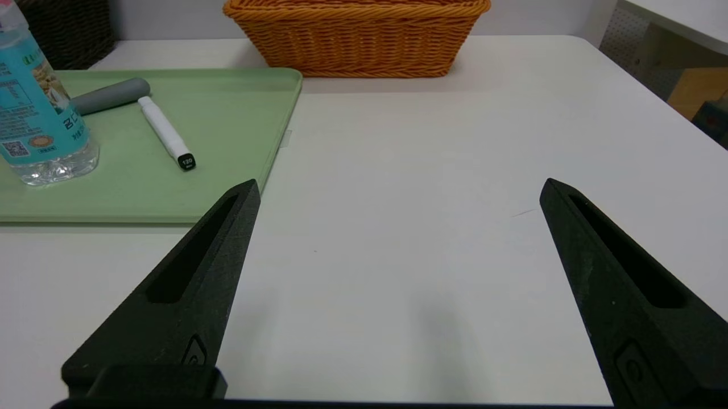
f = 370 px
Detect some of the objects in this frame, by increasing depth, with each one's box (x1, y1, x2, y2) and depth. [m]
1. clear plastic bottle: [0, 0, 99, 185], 0.281 m
2. white marker pen: [138, 97, 196, 170], 0.323 m
3. green tray: [0, 68, 302, 223], 0.373 m
4. gray cylindrical object: [72, 78, 151, 115], 0.402 m
5. brown wicker basket: [224, 0, 490, 77], 0.411 m
6. brown wicker basket: [16, 0, 116, 69], 0.470 m

